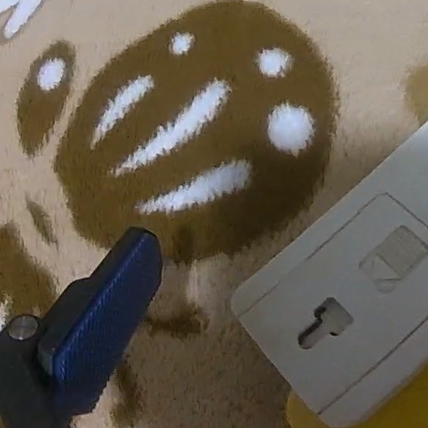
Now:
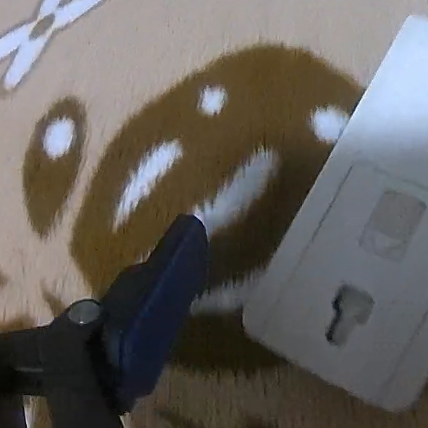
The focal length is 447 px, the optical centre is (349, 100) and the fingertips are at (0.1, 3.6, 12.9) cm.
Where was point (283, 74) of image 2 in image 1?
[240, 24]
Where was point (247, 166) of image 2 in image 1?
[203, 94]
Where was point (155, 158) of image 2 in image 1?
[130, 89]
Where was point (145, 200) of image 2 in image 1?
[119, 122]
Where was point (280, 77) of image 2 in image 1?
[237, 26]
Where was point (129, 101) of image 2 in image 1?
[112, 44]
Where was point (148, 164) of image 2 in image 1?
[124, 94]
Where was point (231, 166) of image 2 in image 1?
[191, 94]
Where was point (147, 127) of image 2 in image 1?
[126, 65]
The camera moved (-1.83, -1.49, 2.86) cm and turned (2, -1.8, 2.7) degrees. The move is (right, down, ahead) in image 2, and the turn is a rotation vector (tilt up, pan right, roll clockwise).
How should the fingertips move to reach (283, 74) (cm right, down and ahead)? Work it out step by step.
In image 1: (240, 24)
Lens distortion: too large to triangulate
Depth ≈ 15.8 cm
Right of the camera = (x − centre x) × depth ÷ focal length = (283 − 349) × 15.8 ÷ 447 = -2.3 cm
Down from the camera = (y − centre y) × depth ÷ focal length = (74 − 100) × 15.8 ÷ 447 = -0.9 cm
From the fingertips = (right, down, depth) − fingertips = (-2.3, -0.9, 15.8) − (0.1, 3.6, 12.9) = (-2.4, -4.5, 2.9) cm
Would the fingertips close on that exact spot? no
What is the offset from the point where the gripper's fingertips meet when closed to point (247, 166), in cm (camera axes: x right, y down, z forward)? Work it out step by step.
In image 1: (203, 94)
Lens distortion: small
Corrected for the turn = (203, 94) rotated by (-2, 1.8, -2.7) degrees = (219, 116)
Parallax in y = 116 − 166 = -50 px
Pixels from centre = 116 − 100 = 16 px
Depth = (focal length × move down − pixels from centre × move ahead) ÷ parallax = (447 × (-1.49) − 16 × 2.86) ÷ (-50) = (-666.03 − 45.76) ÷ (-50) = -711.79 ÷ (-50) = 14.2 cm
Right of the camera = (x − centre x) × depth ÷ focal length = (247 − 349) × 14.2 ÷ 447 = -3.2 cm
Down from the camera = (y − centre y) × depth ÷ focal length = (166 − 100) × 14.2 ÷ 447 = 2.1 cm
From the fingertips = (right, down, depth) − fingertips = (-3.2, 2.1, 14.2) − (0.1, 3.6, 12.9) = (-3.3, -1.5, 1.3) cm
Would the fingertips close on that exact spot? no
